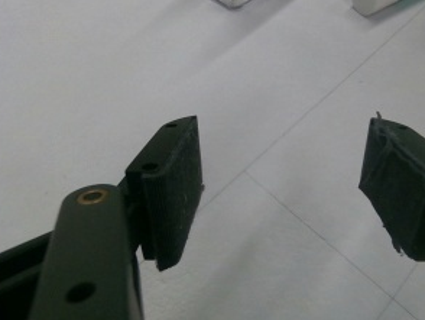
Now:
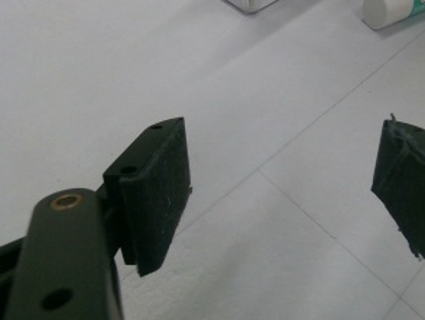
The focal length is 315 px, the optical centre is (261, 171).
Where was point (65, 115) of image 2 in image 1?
[52, 125]
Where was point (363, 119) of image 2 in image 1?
[353, 112]
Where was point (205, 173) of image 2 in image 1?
hidden
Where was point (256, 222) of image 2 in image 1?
[243, 225]
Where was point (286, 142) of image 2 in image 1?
[273, 141]
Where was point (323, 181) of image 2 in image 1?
[311, 180]
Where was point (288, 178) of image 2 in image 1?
[275, 179]
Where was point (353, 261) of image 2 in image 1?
[343, 262]
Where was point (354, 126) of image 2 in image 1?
[344, 120]
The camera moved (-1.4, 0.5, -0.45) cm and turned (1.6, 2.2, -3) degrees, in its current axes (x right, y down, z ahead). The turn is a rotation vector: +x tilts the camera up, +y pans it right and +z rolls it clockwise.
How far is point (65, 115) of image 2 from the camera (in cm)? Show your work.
Same point in image 1: (52, 125)
Lens distortion: small
Corrected for the turn = (52, 125) rotated by (-1.6, -2.2, 3) degrees = (38, 121)
Parallax in x = 38 − 65 = -27 px
Pixels from centre = 38 − 261 = -223 px
Depth = (focal length × move right − pixels from centre × move ahead) / parallax = (315 × (-1.4) − (-223) × (-0.45)) / (-27) = (-441 − 100.35) / (-27) = -541.35 / (-27) = 20.1 cm
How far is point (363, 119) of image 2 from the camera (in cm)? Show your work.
Same point in image 1: (353, 112)
Lens distortion: small
Corrected for the turn = (353, 112) rotated by (-1.6, -2.2, 3) degrees = (342, 126)
Parallax in x = 342 − 363 = -21 px
Pixels from centre = 342 − 261 = 81 px
Depth = (focal length × move right − pixels from centre × move ahead) / parallax = (315 × (-1.4) − 81 × (-0.45)) / (-21) = (-441 − (-36.45)) / (-21) = -404.55 / (-21) = 19.3 cm
